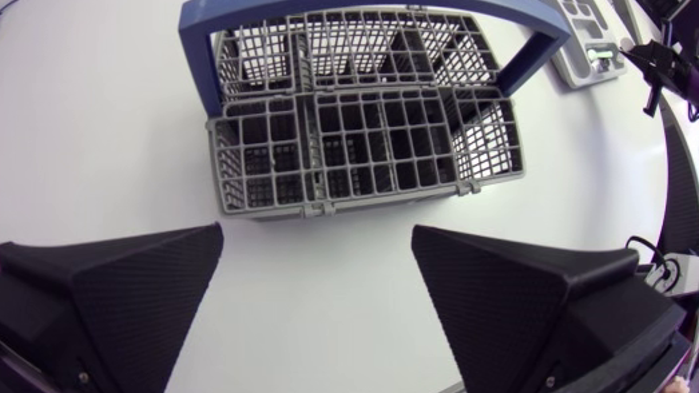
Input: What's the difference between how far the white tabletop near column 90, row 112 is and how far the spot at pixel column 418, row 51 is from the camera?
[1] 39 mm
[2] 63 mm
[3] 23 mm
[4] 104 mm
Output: 2
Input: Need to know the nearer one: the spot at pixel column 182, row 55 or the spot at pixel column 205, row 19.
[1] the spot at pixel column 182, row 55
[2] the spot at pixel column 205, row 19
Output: 2
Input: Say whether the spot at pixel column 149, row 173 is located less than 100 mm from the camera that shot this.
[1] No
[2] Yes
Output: 1
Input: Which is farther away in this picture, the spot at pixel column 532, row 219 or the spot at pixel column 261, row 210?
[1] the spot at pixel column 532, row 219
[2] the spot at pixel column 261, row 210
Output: 1
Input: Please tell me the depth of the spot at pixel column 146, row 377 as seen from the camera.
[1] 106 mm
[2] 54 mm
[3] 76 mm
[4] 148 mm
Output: 2
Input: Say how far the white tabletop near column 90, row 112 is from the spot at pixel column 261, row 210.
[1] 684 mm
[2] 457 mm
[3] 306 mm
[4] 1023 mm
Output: 3
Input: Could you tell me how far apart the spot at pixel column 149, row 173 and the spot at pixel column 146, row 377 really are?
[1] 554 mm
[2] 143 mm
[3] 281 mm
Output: 3
